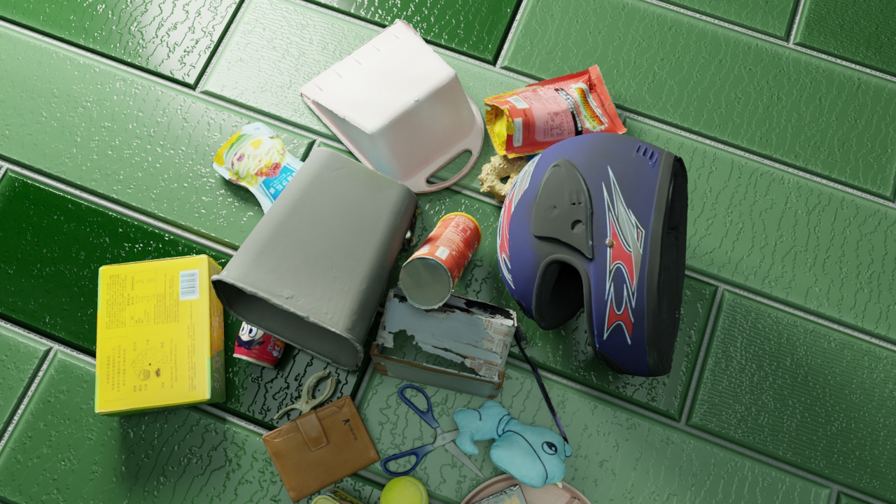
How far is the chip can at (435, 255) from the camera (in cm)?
87.1
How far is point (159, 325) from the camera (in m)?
0.879
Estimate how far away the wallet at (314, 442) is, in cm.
88.0
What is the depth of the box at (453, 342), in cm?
87.5
